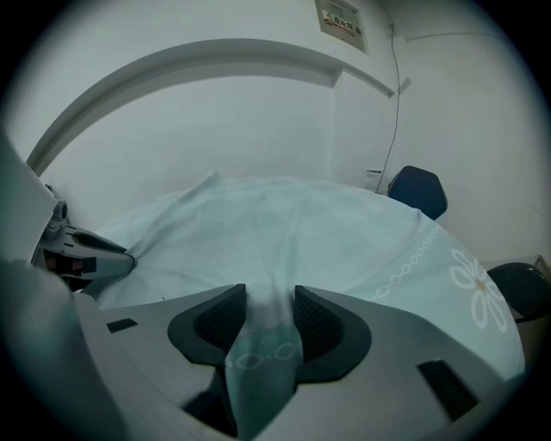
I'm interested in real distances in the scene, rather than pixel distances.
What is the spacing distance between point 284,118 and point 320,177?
19.84 inches

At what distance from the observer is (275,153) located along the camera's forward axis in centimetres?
78.2

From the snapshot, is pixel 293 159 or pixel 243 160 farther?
pixel 293 159

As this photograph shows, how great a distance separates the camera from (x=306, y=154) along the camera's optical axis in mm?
842

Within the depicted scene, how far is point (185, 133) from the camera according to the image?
55.6cm

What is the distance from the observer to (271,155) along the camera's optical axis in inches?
30.64

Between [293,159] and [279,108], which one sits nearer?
[279,108]

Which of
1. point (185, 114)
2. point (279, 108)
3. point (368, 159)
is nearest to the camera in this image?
point (185, 114)

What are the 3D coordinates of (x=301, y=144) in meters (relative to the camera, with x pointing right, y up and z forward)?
(0.183, 0.519, 0.796)

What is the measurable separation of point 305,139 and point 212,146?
59.6 cm

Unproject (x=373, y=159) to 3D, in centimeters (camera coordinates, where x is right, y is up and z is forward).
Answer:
(84.1, 52.3, 89.6)

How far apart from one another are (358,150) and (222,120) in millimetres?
991

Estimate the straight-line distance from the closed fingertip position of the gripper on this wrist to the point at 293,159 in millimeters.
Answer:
877

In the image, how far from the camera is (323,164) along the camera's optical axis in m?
0.919

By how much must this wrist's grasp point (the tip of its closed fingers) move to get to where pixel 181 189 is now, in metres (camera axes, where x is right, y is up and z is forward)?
(-0.564, 0.248, 0.579)

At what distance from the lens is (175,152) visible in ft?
1.910

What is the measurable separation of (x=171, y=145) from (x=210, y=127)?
0.242 m

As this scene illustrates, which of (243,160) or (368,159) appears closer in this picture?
(243,160)

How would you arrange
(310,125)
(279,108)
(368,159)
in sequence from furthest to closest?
1. (368,159)
2. (310,125)
3. (279,108)

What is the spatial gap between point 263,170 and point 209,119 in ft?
1.452

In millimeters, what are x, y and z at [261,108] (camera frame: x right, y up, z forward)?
(-78, 658, 617)

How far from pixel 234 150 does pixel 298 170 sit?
1.482 feet

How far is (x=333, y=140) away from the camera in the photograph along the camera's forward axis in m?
0.830

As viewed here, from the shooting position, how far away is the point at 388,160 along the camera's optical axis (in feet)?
2.771

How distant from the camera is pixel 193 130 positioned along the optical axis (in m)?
0.565

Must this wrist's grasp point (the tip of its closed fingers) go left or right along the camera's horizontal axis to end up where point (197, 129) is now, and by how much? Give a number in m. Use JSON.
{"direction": "left", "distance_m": 0.419}
